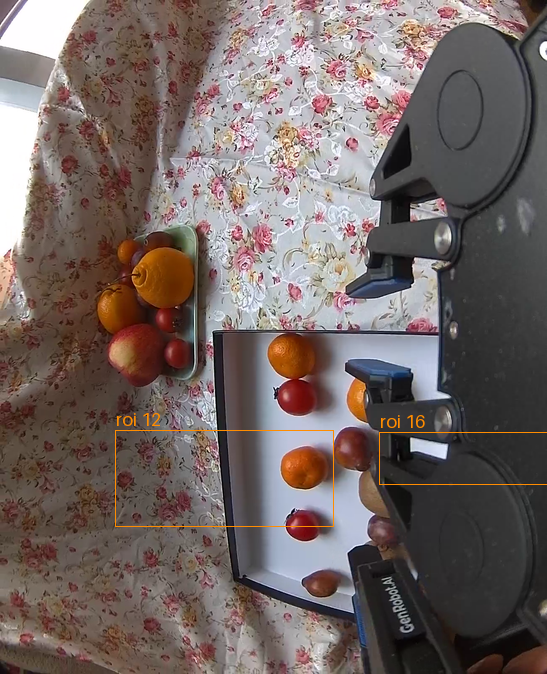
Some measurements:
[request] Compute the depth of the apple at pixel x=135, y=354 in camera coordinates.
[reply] I'd say 32.4 cm.
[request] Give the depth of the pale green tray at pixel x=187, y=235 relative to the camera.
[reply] The pale green tray at pixel x=187, y=235 sits about 35.0 cm away.
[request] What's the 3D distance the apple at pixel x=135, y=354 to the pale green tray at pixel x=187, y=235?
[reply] It's about 15.0 cm.
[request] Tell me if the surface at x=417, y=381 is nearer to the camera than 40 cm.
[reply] Yes
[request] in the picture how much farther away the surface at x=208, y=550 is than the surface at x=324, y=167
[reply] Estimated 8.7 cm.
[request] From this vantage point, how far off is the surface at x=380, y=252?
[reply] Approximately 8.6 cm.
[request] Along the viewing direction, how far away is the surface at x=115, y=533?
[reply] The depth is 31.7 cm.
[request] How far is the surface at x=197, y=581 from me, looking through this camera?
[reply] The camera is 31.3 cm from the surface at x=197, y=581.
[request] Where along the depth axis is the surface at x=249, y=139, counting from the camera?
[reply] It's 30.1 cm away.
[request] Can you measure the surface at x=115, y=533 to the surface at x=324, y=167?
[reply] Somewhere around 50.1 cm.
